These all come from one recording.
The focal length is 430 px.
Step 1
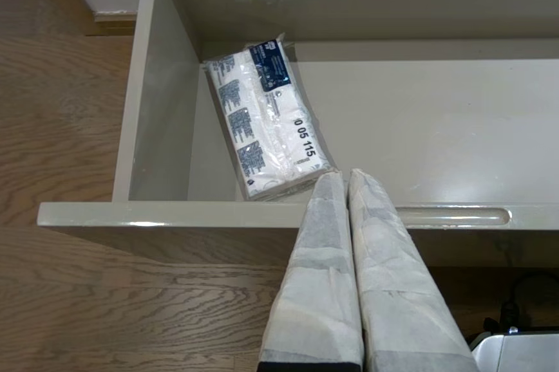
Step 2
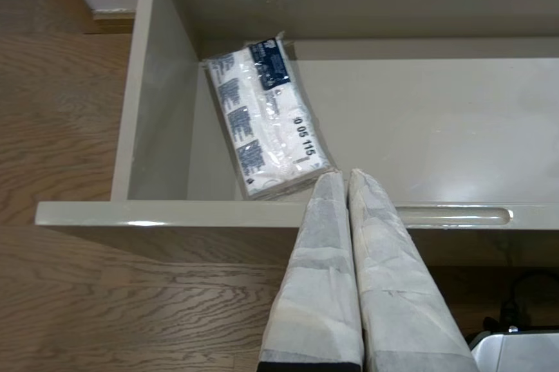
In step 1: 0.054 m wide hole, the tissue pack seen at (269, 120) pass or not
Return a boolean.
false

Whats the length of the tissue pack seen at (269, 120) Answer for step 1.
0.20 m

